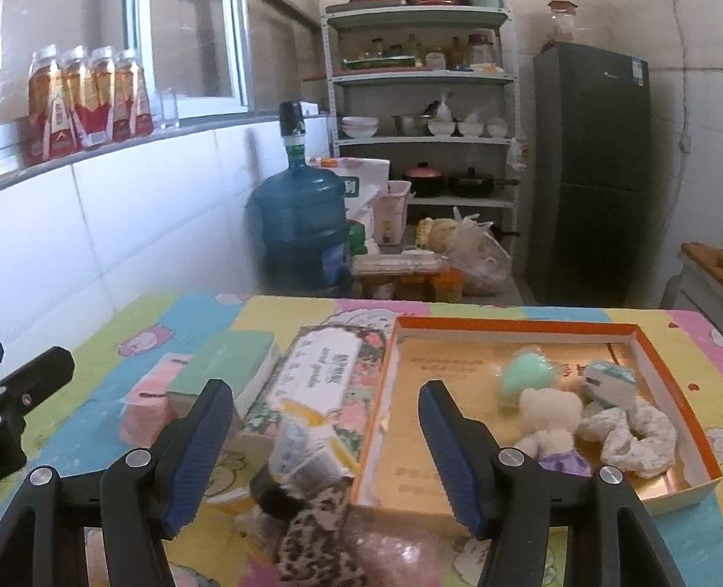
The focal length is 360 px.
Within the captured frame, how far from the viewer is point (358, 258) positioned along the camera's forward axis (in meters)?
1.070

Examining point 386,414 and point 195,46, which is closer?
point 386,414

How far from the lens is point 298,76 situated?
1730 mm

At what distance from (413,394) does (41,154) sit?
581mm

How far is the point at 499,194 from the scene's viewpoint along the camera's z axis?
1888 mm

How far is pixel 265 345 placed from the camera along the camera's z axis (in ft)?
0.958

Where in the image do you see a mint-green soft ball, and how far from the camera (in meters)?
(526, 375), 0.281 meters

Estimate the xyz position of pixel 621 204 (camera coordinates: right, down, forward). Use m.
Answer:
(1.382, -0.456, 1.493)

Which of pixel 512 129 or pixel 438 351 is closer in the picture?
pixel 438 351

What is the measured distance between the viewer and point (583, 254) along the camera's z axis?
5.467 ft

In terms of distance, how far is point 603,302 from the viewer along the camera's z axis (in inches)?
69.60

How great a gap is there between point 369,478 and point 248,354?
0.451 ft

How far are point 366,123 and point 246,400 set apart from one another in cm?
184.5

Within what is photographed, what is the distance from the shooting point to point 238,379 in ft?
0.836

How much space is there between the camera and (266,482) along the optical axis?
187mm

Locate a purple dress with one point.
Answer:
(565, 464)

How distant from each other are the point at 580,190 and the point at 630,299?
2.556 ft

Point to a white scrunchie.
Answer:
[634,430]

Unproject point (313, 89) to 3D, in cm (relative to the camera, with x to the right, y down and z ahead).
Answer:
(-25.3, -117.0, 181.6)

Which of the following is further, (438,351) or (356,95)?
(356,95)
